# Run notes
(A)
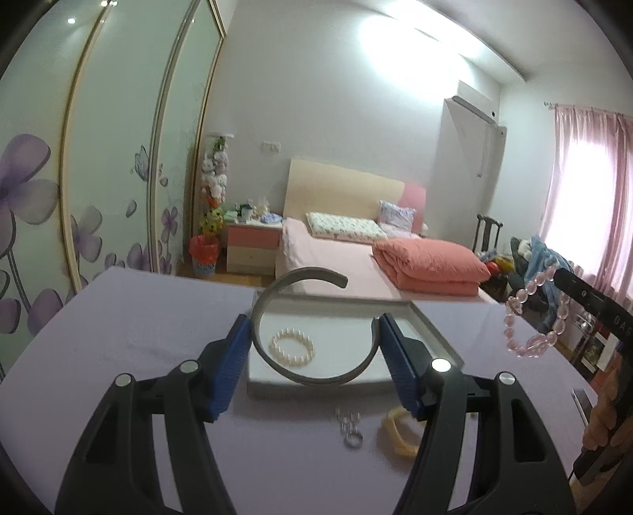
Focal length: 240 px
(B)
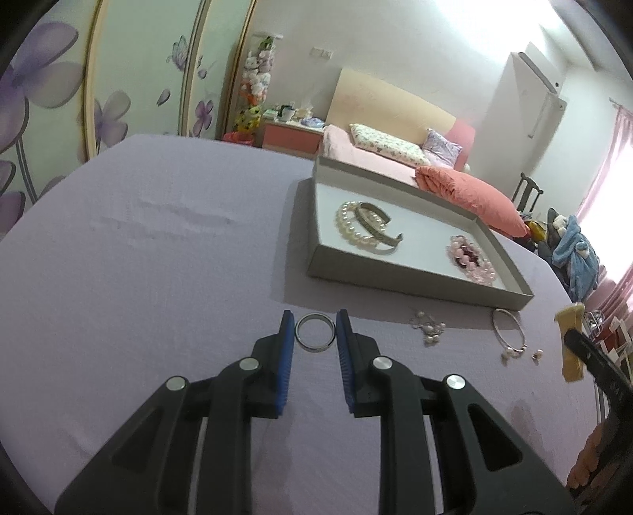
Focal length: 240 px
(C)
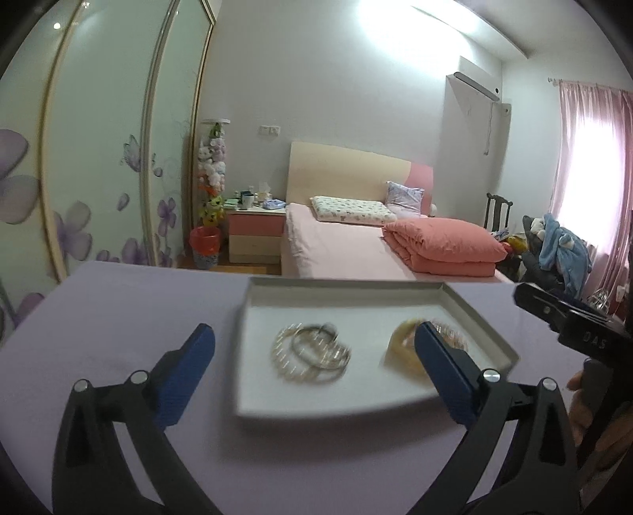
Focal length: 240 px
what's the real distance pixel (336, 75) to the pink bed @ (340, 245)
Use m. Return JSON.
{"value_m": 1.65}
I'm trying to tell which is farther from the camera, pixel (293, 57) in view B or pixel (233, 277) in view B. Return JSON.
{"value": "pixel (293, 57) in view B"}
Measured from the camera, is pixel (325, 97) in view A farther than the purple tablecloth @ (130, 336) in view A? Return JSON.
{"value": true}
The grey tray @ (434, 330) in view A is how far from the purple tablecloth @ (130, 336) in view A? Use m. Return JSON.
{"value_m": 0.52}
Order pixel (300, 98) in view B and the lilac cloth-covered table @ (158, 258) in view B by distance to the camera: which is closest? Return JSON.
{"value": "lilac cloth-covered table @ (158, 258) in view B"}
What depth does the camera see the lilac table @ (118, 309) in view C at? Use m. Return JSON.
{"value_m": 0.25}
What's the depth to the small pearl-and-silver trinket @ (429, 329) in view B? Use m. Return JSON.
{"value_m": 0.20}
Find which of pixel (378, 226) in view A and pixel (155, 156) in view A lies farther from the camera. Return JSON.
{"value": "pixel (378, 226) in view A"}
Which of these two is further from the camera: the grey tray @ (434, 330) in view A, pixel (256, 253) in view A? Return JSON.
{"value": "pixel (256, 253) in view A"}
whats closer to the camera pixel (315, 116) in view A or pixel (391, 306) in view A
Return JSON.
{"value": "pixel (391, 306) in view A"}
